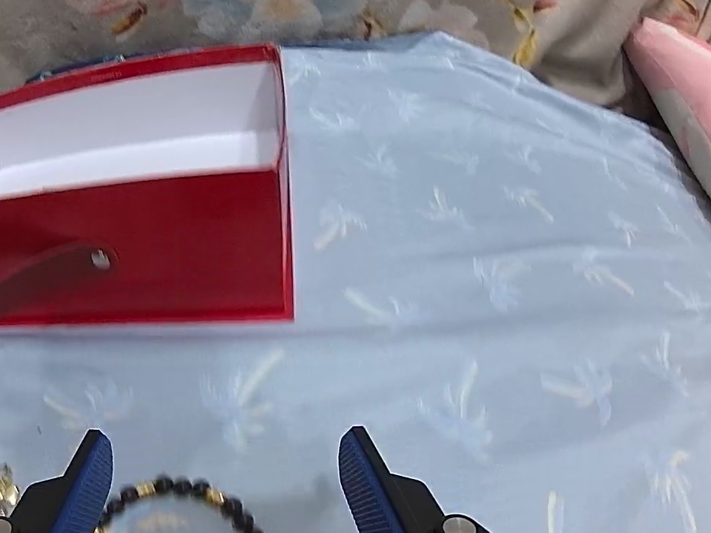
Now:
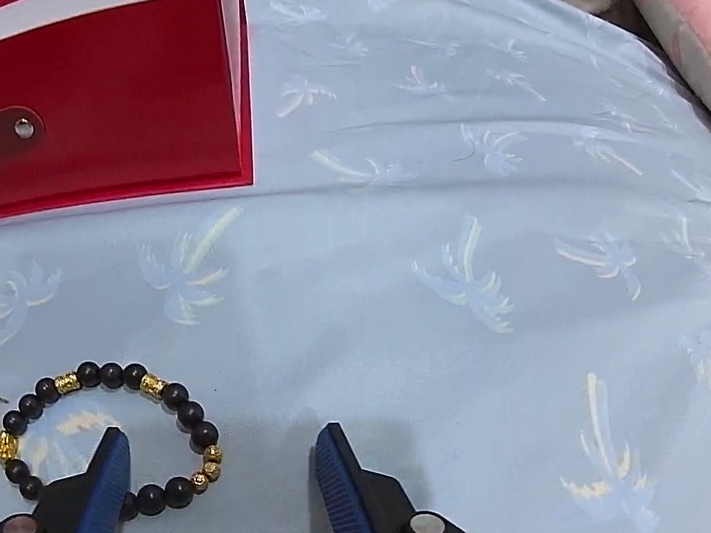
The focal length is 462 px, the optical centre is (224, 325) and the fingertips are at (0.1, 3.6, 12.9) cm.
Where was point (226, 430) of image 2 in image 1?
out of view
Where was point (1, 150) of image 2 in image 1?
[76, 272]
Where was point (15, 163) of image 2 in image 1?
[88, 282]
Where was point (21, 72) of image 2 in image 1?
[100, 211]
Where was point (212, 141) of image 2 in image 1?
[261, 279]
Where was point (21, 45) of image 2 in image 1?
[102, 193]
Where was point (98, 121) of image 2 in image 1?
[166, 260]
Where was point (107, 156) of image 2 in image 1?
[171, 287]
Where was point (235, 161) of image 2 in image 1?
[280, 297]
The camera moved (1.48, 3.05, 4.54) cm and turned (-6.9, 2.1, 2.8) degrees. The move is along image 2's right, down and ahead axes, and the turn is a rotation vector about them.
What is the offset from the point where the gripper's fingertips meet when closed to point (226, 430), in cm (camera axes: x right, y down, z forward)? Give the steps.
Same point in image 1: out of view, so can't triangulate
Estimated depth ~ 13.4 cm
Right of the camera = (x - centre x) * depth / focal length = (226 - 224) * 13.4 / 462 = 0.1 cm
Down from the camera = (y - centre y) * depth / focal length = (430 - 325) * 13.4 / 462 = 3.0 cm
From the fingertips = (right, down, depth) - fingertips = (0.1, 3.0, 13.4) - (0.1, 3.6, 12.9) = (0.0, -0.6, 0.5) cm
If I closed now, would that point be between the fingertips? maybe
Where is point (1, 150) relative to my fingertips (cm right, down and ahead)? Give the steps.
Same point in image 1: (76, 272)
Lens distortion: too large to triangulate
Estimated depth ~ 18.7 cm
Right of the camera ~ -10.5 cm
Down from the camera ~ -8.2 cm
From the fingertips = (right, down, depth) - fingertips = (-10.5, -8.2, 18.7) - (0.1, 3.6, 12.9) = (-10.6, -11.8, 5.8) cm
If I closed now, would that point be between the fingertips? no
